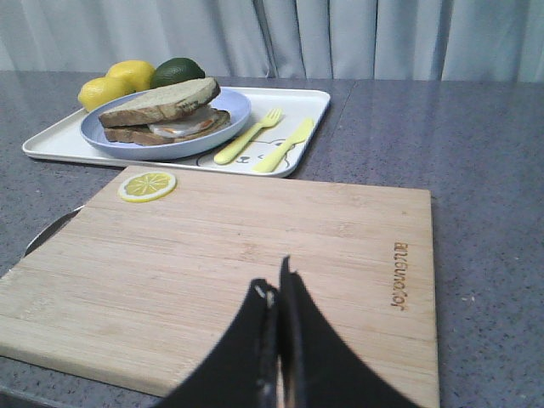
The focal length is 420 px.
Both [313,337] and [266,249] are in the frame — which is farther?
[266,249]

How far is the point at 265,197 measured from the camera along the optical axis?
1.337 feet

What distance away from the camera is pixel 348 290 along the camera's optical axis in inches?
11.77

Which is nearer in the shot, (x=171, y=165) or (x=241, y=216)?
(x=241, y=216)

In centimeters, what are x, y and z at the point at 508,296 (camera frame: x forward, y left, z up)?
(30.6, -17.3, -7.4)

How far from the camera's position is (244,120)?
537 millimetres

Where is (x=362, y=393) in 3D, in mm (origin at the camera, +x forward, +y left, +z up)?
(64, -14, -30)

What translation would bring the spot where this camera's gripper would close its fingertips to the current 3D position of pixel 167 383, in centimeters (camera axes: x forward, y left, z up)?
(13.4, 6.3, -8.0)

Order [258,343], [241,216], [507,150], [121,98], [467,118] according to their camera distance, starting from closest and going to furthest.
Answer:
[258,343]
[241,216]
[507,150]
[467,118]
[121,98]

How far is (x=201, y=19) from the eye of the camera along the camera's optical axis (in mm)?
761

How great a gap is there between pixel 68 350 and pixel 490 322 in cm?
28.3

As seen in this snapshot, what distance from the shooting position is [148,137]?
0.51 meters

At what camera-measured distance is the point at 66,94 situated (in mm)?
772

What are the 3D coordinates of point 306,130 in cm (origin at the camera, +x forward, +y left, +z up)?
(55.4, -4.9, 8.4)

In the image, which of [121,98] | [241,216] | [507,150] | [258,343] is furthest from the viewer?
[121,98]

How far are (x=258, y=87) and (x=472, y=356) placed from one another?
1.897ft

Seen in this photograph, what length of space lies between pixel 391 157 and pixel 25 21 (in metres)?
0.81

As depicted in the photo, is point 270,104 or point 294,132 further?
point 270,104

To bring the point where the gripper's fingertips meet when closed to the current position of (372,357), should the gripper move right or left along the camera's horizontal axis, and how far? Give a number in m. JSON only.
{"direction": "right", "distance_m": 0.059}

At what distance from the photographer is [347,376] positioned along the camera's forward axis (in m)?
0.07

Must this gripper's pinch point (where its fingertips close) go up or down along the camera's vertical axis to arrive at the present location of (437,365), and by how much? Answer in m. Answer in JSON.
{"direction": "down", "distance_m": 0.068}

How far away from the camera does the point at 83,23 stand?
0.83 meters

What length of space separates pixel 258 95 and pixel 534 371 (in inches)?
21.17

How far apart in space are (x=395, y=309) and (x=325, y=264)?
2.48 inches

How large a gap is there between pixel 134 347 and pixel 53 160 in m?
0.36

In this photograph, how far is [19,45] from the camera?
2.976 feet

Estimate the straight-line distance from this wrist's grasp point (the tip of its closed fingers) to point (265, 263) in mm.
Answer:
214
